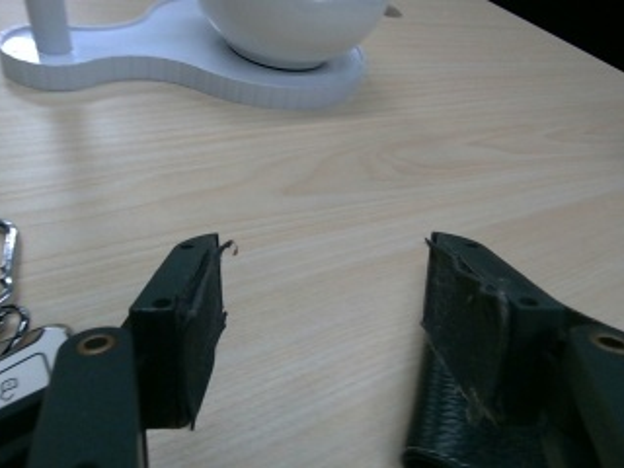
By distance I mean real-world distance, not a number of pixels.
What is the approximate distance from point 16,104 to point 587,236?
1.155ft

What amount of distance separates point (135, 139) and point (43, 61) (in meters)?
0.073

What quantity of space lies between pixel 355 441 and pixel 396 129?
23.3 cm

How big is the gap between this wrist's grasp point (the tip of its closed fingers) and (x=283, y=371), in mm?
60

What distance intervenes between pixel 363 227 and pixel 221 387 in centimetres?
11.6

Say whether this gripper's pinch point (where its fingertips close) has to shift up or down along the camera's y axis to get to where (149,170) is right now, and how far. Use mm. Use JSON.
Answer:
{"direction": "up", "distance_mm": 40}

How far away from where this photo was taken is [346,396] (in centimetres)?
15.3

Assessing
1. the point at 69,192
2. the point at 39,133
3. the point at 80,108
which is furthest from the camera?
the point at 80,108

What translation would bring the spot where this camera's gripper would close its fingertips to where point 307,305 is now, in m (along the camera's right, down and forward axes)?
(-0.006, 0.023, 0.064)

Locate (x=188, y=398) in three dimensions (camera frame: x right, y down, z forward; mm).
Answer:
(-22, 29, 72)

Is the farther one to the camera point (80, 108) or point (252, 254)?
point (80, 108)

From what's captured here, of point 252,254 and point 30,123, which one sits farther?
point 30,123

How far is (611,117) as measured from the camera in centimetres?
44.0

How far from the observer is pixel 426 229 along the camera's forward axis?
0.239m

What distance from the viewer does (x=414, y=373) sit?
0.169 metres

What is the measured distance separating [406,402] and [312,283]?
0.200 ft

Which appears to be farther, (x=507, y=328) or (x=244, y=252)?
(x=244, y=252)

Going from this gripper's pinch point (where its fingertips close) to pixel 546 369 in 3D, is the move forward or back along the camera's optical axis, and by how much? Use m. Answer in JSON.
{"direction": "back", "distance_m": 0.042}

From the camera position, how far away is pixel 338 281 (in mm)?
193

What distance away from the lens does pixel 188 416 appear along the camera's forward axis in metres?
0.073

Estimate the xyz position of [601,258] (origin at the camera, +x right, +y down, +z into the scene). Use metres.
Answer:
(0.176, 0.015, 0.265)

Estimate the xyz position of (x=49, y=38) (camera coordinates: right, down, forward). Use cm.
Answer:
(-15.2, -11.3, 23.5)

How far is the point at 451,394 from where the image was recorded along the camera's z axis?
152 millimetres

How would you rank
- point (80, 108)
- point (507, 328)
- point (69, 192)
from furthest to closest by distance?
point (80, 108), point (69, 192), point (507, 328)

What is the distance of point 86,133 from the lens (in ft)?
0.721

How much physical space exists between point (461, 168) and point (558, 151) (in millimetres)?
122

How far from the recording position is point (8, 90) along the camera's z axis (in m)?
0.229
